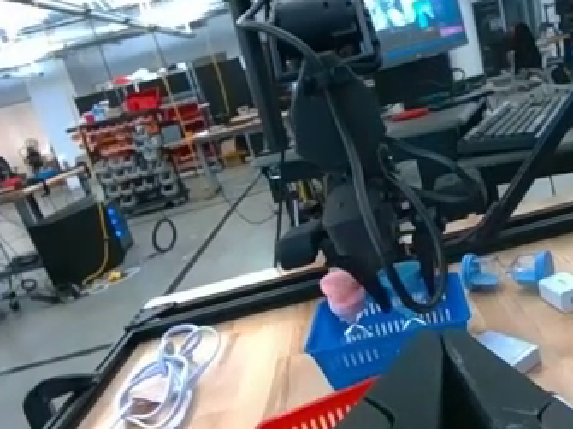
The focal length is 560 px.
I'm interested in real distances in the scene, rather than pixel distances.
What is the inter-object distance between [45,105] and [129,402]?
4.920 m

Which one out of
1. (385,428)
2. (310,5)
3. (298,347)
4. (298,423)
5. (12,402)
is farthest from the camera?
(12,402)

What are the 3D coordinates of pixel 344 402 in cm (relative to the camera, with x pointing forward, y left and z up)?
(41.3, -4.4, -14.3)

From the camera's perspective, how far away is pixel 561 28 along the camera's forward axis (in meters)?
4.302

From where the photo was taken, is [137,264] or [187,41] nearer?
[137,264]

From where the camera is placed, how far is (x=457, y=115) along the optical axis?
3.612 feet

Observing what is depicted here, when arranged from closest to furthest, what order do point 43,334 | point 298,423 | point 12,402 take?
point 298,423 < point 12,402 < point 43,334

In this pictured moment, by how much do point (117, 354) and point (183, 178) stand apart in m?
4.682

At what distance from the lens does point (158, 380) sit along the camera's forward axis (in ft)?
2.075

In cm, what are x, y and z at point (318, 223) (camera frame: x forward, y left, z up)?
(50.1, -3.1, -0.8)

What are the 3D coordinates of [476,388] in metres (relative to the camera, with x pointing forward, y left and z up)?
(0.074, -0.027, -0.025)

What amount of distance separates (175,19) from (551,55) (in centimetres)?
316.2

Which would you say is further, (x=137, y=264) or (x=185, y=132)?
(x=185, y=132)

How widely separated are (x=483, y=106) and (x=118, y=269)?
3739 mm

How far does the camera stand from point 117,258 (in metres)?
4.505

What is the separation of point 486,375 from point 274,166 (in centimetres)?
112.2

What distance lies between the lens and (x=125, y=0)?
4.926m

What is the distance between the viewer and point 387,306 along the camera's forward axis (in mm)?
504

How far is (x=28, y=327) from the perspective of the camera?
12.835ft

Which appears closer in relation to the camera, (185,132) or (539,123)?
(539,123)

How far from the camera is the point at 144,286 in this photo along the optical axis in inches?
157.34

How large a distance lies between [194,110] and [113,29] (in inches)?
34.32

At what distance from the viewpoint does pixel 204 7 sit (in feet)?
16.410
